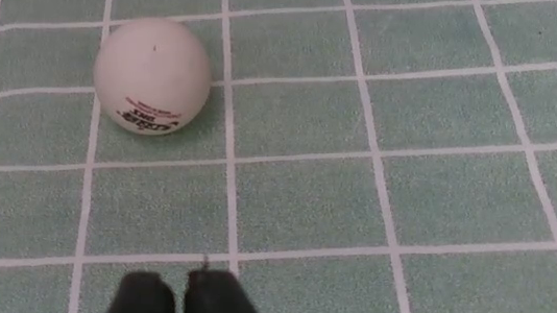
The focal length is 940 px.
Need depth of the point at [50, 187] from the camera.
a. 317 mm
b. 183 mm
a
Find the distance between the point at [196, 239] and the camera.
a. 66 mm
b. 109 mm
c. 302 mm
d. 182 mm
c
How much distance separates the camera from the point at [387, 153]?
a. 694 mm
b. 329 mm
c. 156 mm
b
The point at [425, 178] is less than 620 mm from camera, true?
a. No
b. Yes
b
From the camera's point of view, is the point at [340, 260] more than 600 mm away?
a. No
b. Yes
a
Distance of the point at [524, 243] from the lens?
a. 520 mm
b. 302 mm
c. 176 mm
d. 895 mm
b
